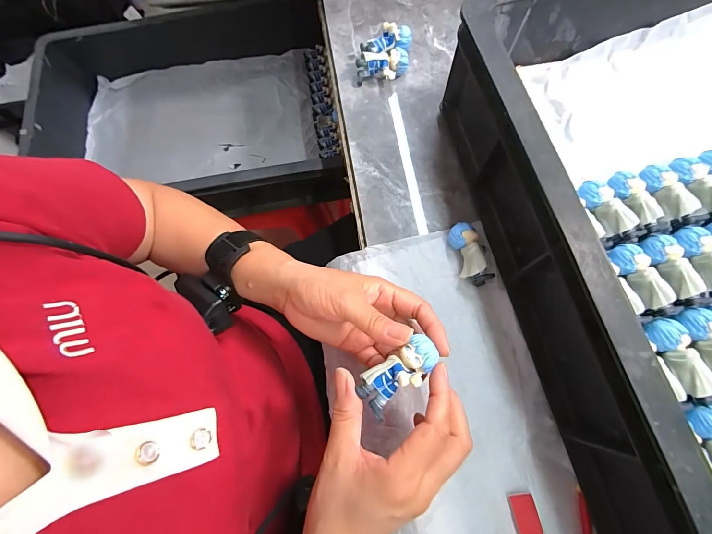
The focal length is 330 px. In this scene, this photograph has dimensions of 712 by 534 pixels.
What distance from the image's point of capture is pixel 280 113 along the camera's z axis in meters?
0.647

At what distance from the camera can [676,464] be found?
168mm

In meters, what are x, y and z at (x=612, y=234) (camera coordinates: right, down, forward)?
(0.213, -0.027, 0.274)

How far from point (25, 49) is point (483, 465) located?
6.494 ft

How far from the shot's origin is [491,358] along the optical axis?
29.6cm

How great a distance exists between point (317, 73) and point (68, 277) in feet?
2.057

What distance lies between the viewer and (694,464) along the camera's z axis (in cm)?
16.8

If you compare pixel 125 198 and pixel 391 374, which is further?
pixel 125 198

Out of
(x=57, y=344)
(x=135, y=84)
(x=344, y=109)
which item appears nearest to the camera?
(x=57, y=344)

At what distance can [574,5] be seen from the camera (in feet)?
0.924

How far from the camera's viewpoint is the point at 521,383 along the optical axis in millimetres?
287

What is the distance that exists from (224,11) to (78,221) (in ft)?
1.989

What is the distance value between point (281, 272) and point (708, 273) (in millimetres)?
335

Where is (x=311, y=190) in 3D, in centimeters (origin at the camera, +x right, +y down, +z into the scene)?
(-8.0, -13.6, 58.9)

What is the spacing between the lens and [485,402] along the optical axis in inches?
11.17

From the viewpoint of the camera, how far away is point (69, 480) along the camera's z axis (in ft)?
0.480

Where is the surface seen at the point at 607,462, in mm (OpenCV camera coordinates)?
(167, 130, 220)

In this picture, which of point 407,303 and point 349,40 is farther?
point 349,40

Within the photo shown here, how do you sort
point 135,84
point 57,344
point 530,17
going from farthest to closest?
point 135,84 > point 530,17 > point 57,344

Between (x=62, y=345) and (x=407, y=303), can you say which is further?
(x=407, y=303)

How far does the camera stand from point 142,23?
0.642 meters

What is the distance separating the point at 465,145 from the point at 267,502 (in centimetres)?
36.4

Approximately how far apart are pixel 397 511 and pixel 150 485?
136 mm
